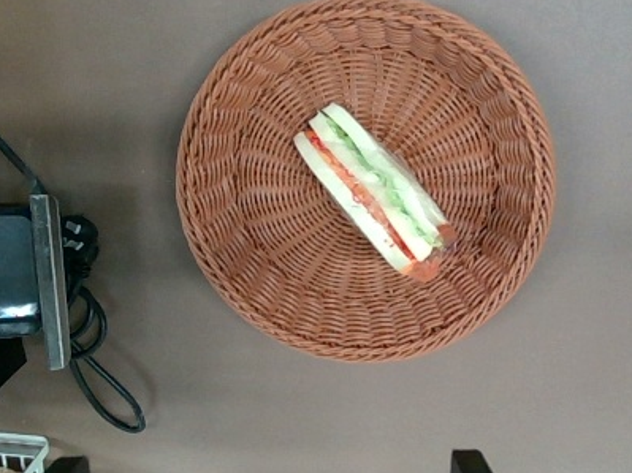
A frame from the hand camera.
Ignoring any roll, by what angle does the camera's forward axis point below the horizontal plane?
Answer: 70°
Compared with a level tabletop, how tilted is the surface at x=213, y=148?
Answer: 61°
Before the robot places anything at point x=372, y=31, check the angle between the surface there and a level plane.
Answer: 61°
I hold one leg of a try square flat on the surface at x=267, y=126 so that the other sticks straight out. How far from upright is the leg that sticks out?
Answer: 1°
